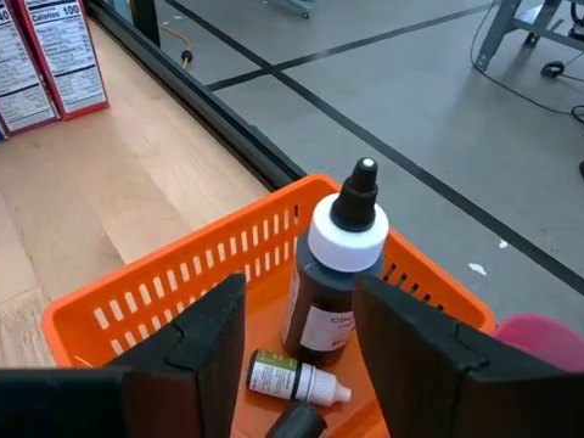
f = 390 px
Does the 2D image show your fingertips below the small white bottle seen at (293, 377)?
no
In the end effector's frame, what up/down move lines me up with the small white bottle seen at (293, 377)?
72 mm down
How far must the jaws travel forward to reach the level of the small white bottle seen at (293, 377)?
45 mm
